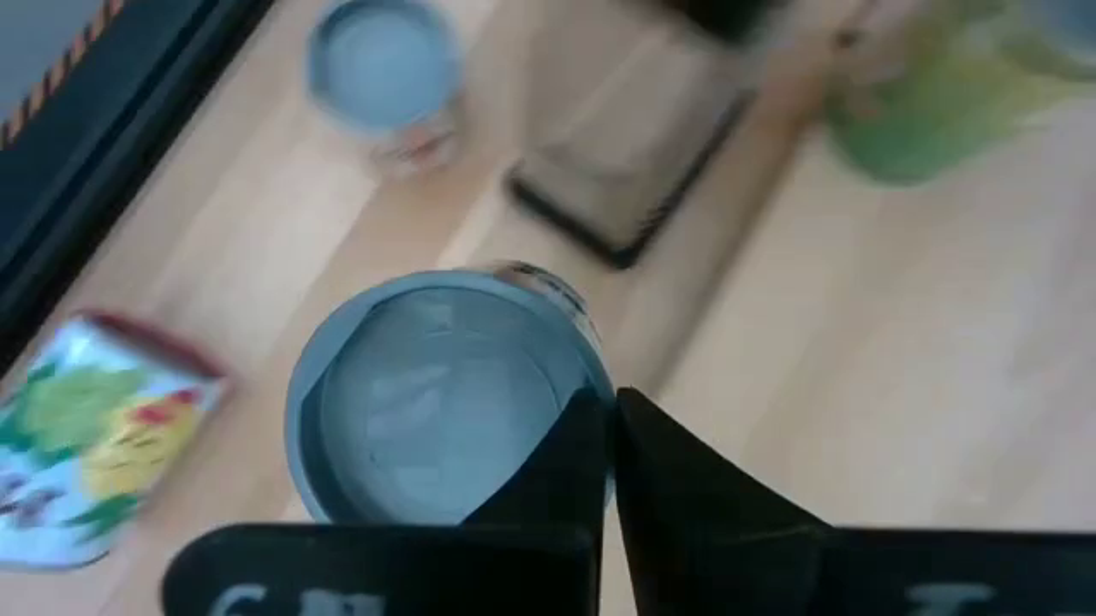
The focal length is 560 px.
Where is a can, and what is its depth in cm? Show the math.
Position in the image: (382, 43)
Opposite edges: (310, 88), (458, 88)
Size in the image = 458 - 310 = 148 px
Physical size ≈ 6.1 cm
Depth = focal length * physical size / size in the image = 560 * 6.1 / 148 = 23.1 cm
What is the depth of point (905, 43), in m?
0.207
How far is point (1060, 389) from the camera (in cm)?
24.5
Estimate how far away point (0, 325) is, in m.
0.251
